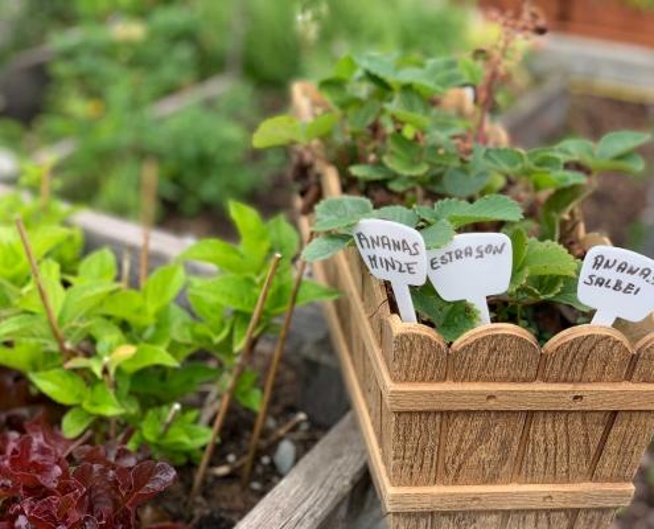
Can you estimate how long the wooden slat located at (508, 497) is? 6.7 in.
Looking at this photo, what's the depth of the serrated green leaf located at (477, 210)? 33.1 in.
To grasp the wooden slat located at (508, 497), what opening width is needed? 0.6 in.
Guess the length of the serrated green leaf located at (477, 210). 2.3 in.
Order the wooden stake in soil located at (234, 376) and the plant label stake located at (394, 258) by distance to the camera: which is closest? The plant label stake.
